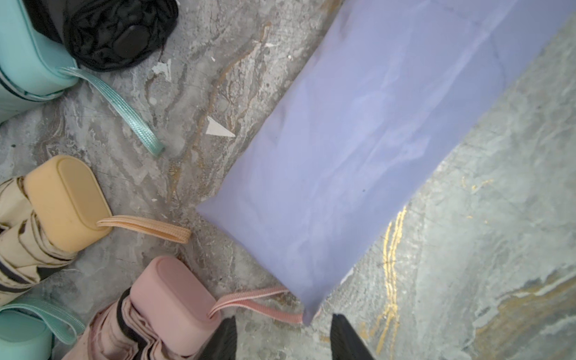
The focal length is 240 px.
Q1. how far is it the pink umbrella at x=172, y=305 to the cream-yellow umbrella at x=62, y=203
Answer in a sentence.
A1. From the pink umbrella at x=172, y=305 to the cream-yellow umbrella at x=62, y=203 it is 8.3 cm.

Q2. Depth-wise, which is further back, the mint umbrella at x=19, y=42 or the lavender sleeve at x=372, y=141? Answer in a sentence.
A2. Comparing how far the mint umbrella at x=19, y=42 and the lavender sleeve at x=372, y=141 are from the camera, the farther is the mint umbrella.

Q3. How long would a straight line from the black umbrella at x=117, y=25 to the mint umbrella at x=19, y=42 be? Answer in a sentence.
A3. Measured in 3D, the distance from the black umbrella at x=117, y=25 to the mint umbrella at x=19, y=42 is 5.3 cm.

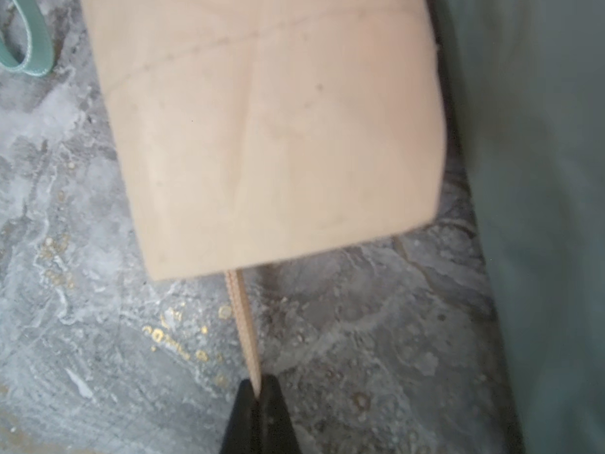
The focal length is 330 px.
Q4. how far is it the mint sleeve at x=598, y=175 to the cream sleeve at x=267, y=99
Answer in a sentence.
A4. From the mint sleeve at x=598, y=175 to the cream sleeve at x=267, y=99 it is 5.7 cm.

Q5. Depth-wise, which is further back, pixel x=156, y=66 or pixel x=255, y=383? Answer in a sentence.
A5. Comparing how far pixel x=156, y=66 and pixel x=255, y=383 are from the camera, the farther is pixel x=255, y=383.

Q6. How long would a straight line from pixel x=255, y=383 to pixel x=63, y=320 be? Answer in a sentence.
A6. Measured in 3D, the distance from pixel x=255, y=383 to pixel x=63, y=320 is 6.7 cm.

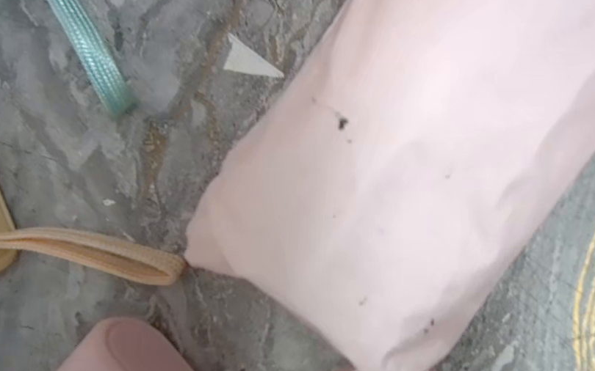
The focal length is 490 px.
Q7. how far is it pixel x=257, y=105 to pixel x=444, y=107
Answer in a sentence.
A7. From pixel x=257, y=105 to pixel x=444, y=107 it is 7.4 cm.

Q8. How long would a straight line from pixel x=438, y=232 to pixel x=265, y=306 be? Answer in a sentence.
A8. Measured in 3D, the distance from pixel x=438, y=232 to pixel x=265, y=306 is 7.4 cm.

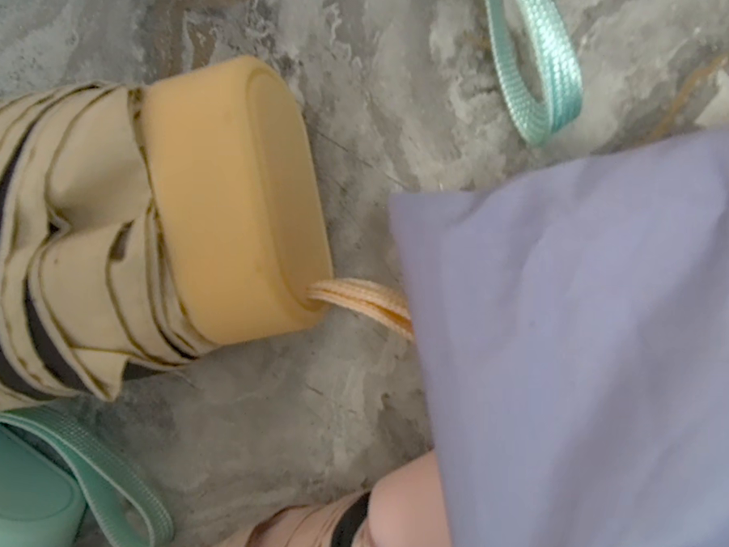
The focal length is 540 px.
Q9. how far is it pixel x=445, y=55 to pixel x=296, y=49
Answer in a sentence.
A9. From pixel x=445, y=55 to pixel x=296, y=49 it is 3.6 cm.

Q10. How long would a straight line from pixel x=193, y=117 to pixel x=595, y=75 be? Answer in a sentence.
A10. Measured in 3D, the distance from pixel x=193, y=117 to pixel x=595, y=75 is 7.8 cm.

